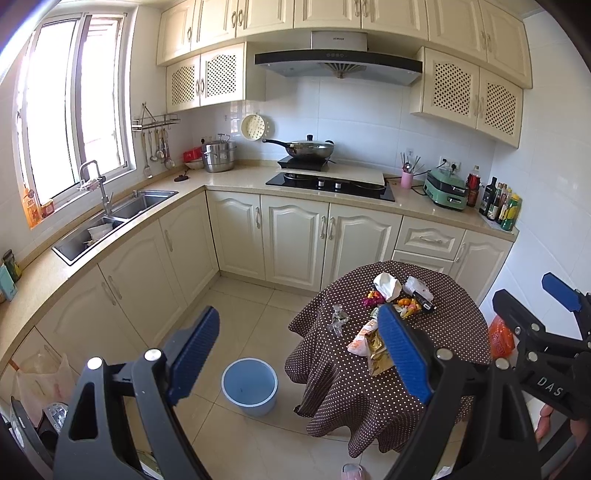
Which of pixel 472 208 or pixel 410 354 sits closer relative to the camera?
pixel 410 354

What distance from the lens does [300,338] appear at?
4.269ft

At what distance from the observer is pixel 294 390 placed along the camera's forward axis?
1.003 m

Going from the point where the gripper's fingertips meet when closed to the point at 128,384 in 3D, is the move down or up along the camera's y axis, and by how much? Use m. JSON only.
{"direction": "down", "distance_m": 0.020}

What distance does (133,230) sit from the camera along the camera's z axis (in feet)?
2.768

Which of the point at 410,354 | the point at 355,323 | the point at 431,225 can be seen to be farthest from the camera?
the point at 431,225

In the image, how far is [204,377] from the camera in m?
1.018

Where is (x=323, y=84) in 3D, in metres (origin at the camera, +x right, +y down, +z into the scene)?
(0.181, -1.129, 1.285)

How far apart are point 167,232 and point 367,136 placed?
1.414m

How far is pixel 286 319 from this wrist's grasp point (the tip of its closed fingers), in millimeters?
1378

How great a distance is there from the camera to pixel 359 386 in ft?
1.393

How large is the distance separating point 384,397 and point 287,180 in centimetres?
124.7

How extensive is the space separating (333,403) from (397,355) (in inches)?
20.89

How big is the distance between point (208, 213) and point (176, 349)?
58.52 inches

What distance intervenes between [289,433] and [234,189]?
136.1 centimetres

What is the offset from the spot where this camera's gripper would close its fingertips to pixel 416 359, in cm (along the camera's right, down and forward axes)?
(5.1, 1.4, -5.3)

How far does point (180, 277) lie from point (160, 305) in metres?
0.226

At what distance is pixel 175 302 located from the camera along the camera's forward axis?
1.220 meters

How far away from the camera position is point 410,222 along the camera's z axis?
3.581ft

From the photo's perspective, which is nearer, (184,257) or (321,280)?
(184,257)

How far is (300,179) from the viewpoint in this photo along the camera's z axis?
1.348 m

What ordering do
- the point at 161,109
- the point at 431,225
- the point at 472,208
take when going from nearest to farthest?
1. the point at 431,225
2. the point at 472,208
3. the point at 161,109

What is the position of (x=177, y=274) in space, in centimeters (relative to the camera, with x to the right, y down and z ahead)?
(-71.5, 17.0, 121.8)

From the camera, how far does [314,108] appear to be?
1.400m

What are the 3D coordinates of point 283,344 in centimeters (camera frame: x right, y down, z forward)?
(-7.8, 58.9, 126.1)

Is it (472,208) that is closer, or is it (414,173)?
(472,208)

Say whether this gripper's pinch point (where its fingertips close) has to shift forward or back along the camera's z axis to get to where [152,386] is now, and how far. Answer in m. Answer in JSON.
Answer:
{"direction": "back", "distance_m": 0.074}
